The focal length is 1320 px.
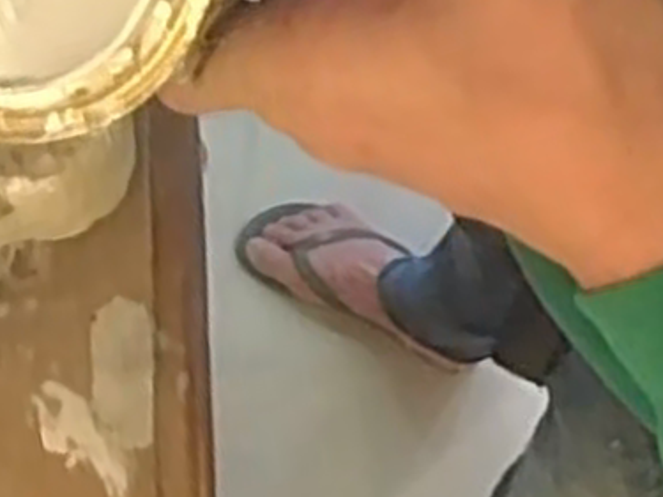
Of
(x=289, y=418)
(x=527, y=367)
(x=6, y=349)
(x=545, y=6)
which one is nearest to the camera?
(x=545, y=6)

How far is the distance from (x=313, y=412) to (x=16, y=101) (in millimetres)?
1075

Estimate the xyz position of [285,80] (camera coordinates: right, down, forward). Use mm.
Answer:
(-10, -38, 300)

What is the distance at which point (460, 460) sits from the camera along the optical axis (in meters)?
1.345

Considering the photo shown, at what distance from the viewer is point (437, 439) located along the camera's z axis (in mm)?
1355

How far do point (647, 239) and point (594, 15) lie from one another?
4.6cm

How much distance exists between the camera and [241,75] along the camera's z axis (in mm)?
309

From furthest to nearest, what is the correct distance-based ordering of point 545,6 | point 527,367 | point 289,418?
point 289,418 → point 527,367 → point 545,6

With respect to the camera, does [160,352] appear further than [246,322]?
No

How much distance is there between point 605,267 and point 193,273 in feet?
0.602

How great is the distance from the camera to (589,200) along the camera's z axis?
0.279 m

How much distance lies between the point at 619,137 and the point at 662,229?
2.0cm

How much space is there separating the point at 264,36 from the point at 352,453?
106.7 cm

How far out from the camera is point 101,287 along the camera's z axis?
0.427 meters

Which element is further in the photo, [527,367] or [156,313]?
[527,367]

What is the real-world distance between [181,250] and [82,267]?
3.4 centimetres

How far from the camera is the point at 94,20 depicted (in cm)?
30.5

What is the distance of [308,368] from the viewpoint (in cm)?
137.2

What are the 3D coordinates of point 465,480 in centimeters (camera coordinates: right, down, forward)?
(13.2, 23.0, 133.6)

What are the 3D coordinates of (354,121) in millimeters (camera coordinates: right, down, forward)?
(5, -28, 294)

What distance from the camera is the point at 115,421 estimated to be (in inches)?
16.32

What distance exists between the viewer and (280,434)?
52.73 inches

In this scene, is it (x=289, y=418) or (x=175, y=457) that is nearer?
(x=175, y=457)
